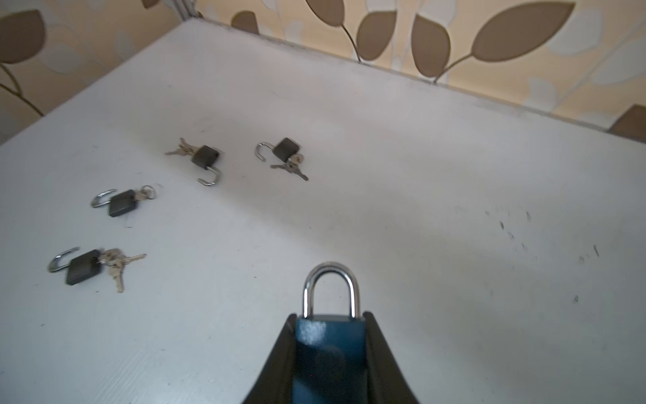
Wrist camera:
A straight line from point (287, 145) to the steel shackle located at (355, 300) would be 29.0 centimeters long.
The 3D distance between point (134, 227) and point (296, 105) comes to 30.0 centimeters.
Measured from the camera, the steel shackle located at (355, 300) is 9.1 centimeters away.
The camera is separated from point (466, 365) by 21.7 centimeters.
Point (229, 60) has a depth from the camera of 49.2 centimeters.
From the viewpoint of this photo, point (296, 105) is 40.9 centimeters away.
